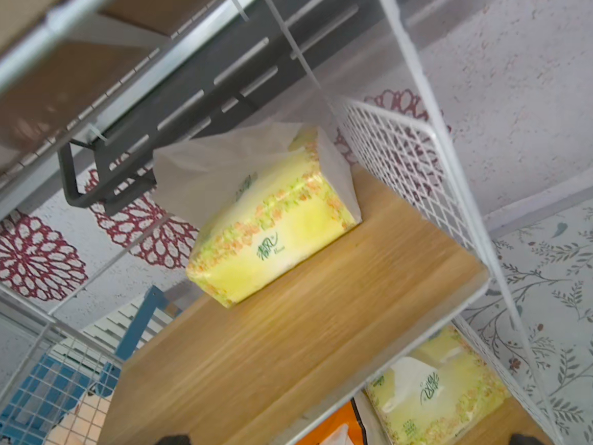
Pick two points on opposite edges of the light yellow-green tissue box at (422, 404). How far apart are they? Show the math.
True span ≈ 11.8 cm
Edge pixels: (387, 433), (480, 358)
Span in pixels = sqrt((480 - 387)^2 + (433 - 358)^2) = 119 px
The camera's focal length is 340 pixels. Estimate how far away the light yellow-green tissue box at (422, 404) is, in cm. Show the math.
Distance from the camera = focal length * true span / span in pixels = 340 * 11.8 / 119 = 33.7 cm
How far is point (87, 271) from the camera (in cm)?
62.1
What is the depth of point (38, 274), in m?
0.625
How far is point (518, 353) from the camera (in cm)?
38.9
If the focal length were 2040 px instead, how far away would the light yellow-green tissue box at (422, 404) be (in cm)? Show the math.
Distance from the camera = focal length * true span / span in pixels = 2040 * 11.8 / 119 = 202.3 cm
